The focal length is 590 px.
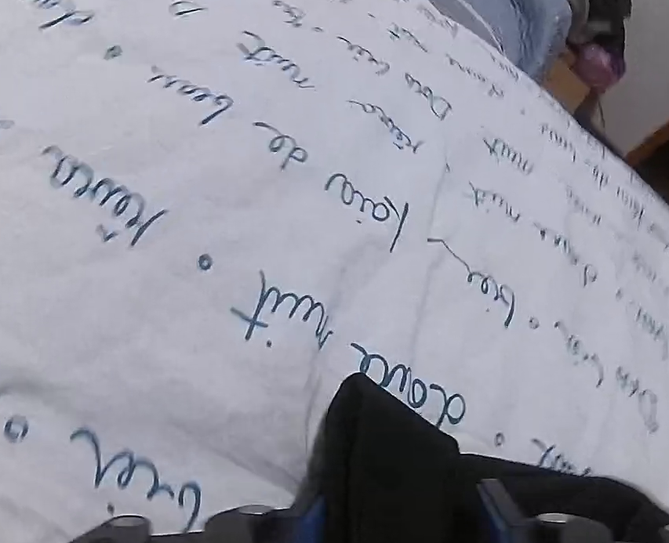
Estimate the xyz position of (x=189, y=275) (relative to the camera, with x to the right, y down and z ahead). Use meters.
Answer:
(-0.043, 0.000, 0.171)

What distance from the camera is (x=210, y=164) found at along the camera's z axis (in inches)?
7.99

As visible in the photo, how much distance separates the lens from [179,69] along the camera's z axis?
0.226 m

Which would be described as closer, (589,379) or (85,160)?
(85,160)

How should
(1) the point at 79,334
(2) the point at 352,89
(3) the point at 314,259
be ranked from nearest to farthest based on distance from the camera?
(1) the point at 79,334 → (3) the point at 314,259 → (2) the point at 352,89

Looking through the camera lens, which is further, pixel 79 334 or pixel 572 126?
pixel 572 126

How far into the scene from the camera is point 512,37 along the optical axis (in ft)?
2.435

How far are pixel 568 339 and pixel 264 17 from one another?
0.226 metres

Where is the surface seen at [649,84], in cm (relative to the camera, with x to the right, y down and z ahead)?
(122.7, -80.2, 201.9)

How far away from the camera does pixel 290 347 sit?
0.175 metres

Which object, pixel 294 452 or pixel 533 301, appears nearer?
pixel 294 452

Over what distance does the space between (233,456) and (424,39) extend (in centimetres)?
33.3

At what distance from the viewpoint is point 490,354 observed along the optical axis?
0.223 m

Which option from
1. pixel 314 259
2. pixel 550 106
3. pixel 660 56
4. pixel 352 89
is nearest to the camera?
pixel 314 259

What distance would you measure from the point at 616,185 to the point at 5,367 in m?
0.444

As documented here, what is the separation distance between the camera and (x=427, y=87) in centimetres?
33.9

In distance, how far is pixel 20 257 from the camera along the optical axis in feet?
0.474

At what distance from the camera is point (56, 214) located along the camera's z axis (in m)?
0.158

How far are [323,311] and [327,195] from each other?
56mm

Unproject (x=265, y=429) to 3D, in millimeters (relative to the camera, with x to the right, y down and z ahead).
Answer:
(-19, 42, 154)

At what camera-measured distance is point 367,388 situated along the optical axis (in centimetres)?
17.0

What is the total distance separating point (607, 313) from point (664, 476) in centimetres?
9.7

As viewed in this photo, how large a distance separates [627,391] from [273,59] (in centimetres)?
24.2
